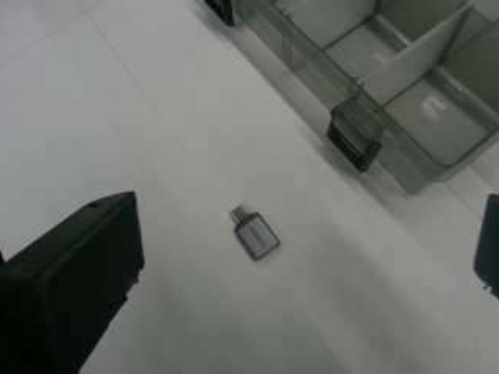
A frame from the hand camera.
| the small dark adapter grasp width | 14 mm. |
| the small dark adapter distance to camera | 157 mm. |
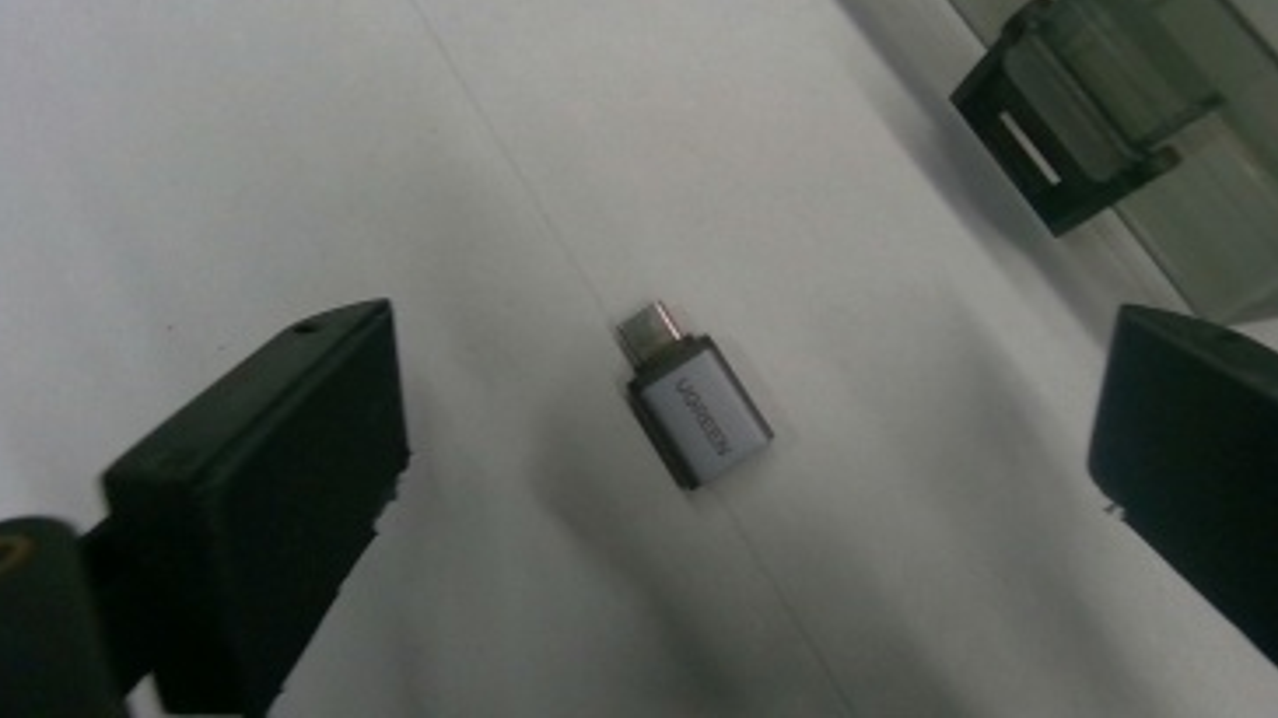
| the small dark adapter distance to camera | 110 mm. |
